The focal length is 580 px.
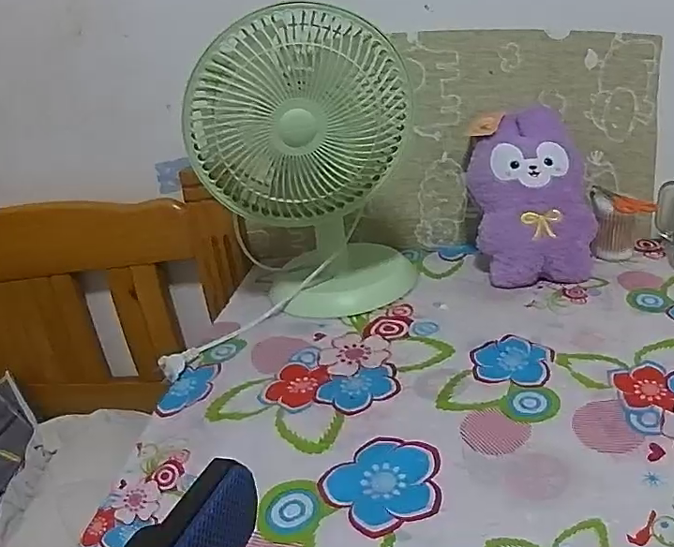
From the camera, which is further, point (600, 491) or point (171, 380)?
point (171, 380)

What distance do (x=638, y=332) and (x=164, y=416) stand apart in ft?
1.48

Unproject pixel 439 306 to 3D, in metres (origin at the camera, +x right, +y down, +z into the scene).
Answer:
(0.109, 0.036, 0.612)

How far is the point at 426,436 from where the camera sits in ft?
1.37

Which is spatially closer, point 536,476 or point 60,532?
point 536,476

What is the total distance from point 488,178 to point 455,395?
0.29m

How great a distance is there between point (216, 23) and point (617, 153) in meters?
0.56

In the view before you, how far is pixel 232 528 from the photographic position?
10.4 centimetres

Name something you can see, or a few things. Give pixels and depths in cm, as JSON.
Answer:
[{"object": "green desk fan", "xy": [303, 151], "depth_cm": 51.2}, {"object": "small cup", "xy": [617, 221], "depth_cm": 63.1}, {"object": "purple plush toy", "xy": [534, 199], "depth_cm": 60.6}]

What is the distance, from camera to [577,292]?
0.59 metres

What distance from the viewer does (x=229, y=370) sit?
0.55m

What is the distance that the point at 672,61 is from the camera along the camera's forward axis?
621 mm

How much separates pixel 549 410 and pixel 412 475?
125 millimetres

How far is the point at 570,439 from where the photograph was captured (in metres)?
0.38

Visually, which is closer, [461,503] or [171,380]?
[461,503]

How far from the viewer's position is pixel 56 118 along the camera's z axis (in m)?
0.78

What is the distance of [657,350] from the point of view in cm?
46.3

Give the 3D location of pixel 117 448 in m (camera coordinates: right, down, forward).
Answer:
(-0.253, 0.185, 0.592)
